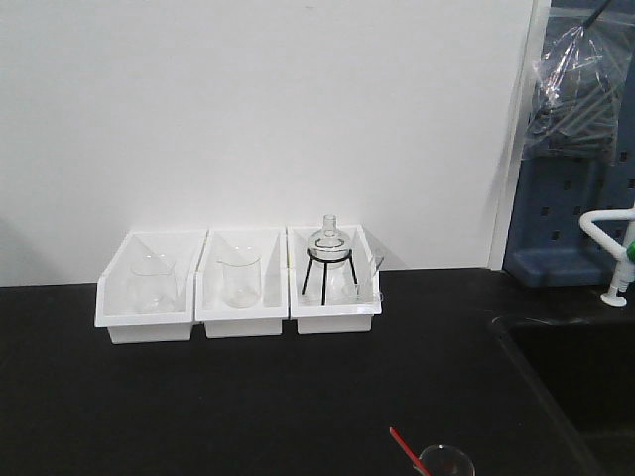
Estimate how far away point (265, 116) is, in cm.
90.9
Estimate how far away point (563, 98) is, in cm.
87.4
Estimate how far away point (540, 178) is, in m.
0.981
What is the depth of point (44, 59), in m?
0.840
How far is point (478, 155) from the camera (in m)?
0.979
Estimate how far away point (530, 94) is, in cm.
91.3
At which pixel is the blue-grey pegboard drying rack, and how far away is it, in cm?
(548, 246), 104.2 cm
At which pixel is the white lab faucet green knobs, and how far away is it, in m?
(609, 245), 0.771 m
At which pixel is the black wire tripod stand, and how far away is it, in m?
(325, 262), 0.871 m
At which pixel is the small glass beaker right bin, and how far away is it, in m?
(368, 286), 0.840 m
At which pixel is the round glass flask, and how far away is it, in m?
(329, 249), 0.875 m
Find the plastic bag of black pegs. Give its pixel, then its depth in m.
(582, 61), 0.867 m
